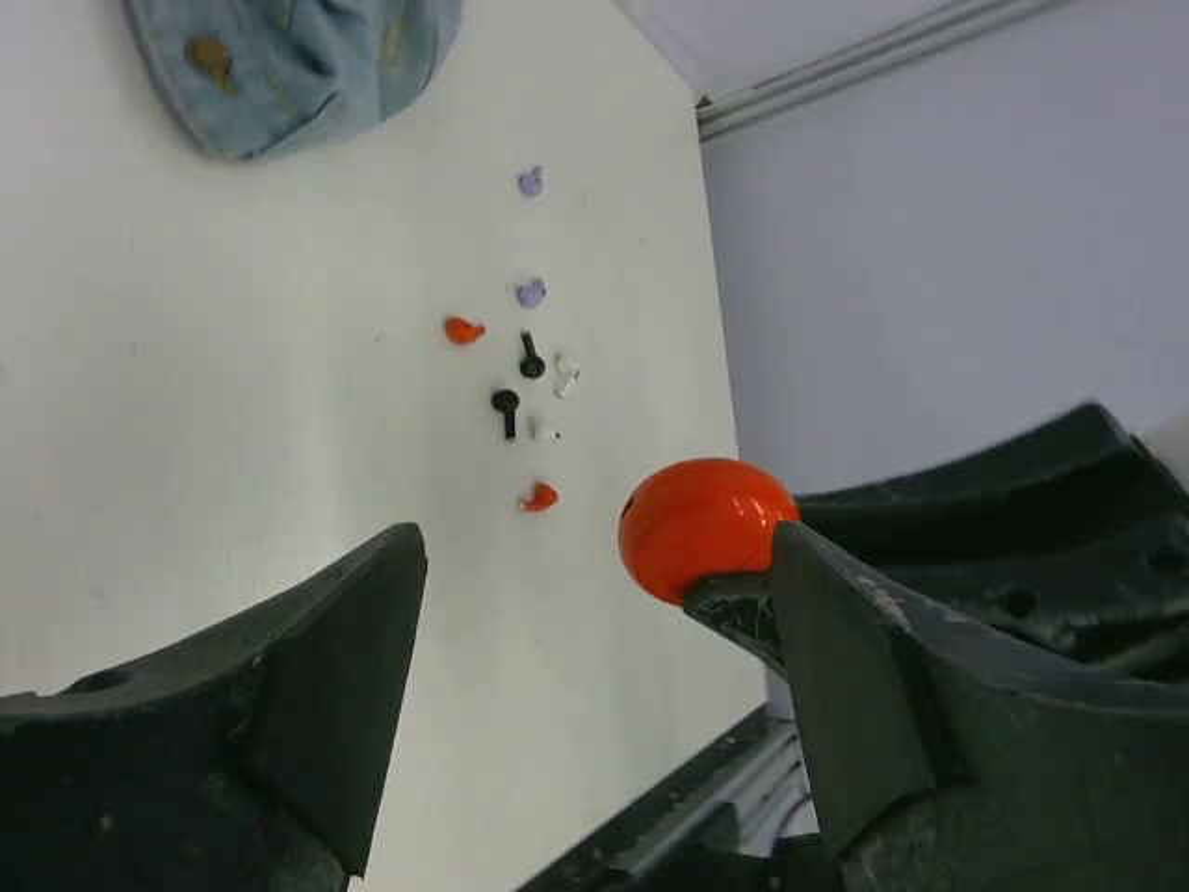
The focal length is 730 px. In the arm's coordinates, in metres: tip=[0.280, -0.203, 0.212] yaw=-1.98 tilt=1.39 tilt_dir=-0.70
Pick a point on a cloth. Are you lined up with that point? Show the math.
Cloth: pixel (300, 64)
Spot straight below the gripper: (110, 611)
Error right in the image ≈ 0.000 m
Error up in the image ≈ 0.219 m
Image right, in the arm's axes = (cos(yaw), sin(yaw)) = (cos(-1.98), sin(-1.98)) = (-0.398, -0.917)
Image up, in the arm's axes = (-sin(yaw), cos(yaw)) = (0.917, -0.398)
Move = error right × image right + error up × image up = 0.000 × (-0.398, -0.917) + 0.219 × (0.917, -0.398) = (0.201, -0.087) m
New position = tip + move = (0.280, -0.203) + (0.201, -0.087) = (0.481, -0.290) m
Distance to move = √(0.201² + (-0.087)²) = 0.219 m
Lined up (within 0.02 m)? 0.219 ≥ 0.02, so no
